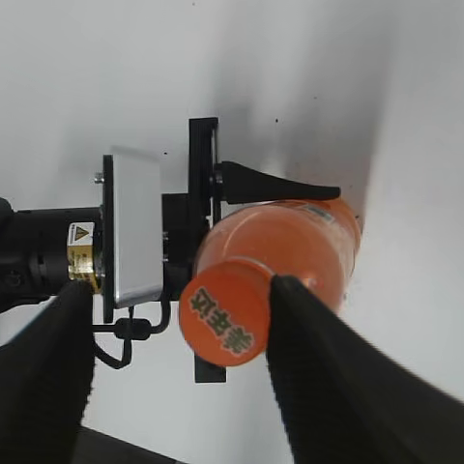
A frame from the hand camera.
Of left or right, which half of the picture contains the bottle at (302, 242)? Return JSON. Answer: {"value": "right"}
Would pushing the bottle at (302, 242) to the right, as seen from the camera, move it toward the cap at (226, 309)? Return JSON. Answer: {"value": "no"}
